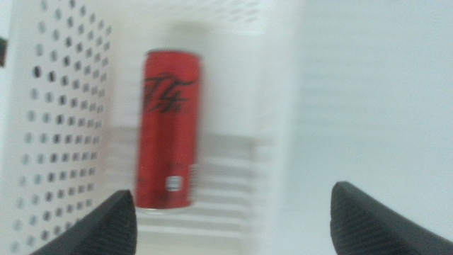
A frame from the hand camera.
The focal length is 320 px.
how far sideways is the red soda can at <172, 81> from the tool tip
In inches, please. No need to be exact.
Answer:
Should be 2 in left.
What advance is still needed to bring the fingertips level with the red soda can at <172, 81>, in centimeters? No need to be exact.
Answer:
About 16 cm, forward only.
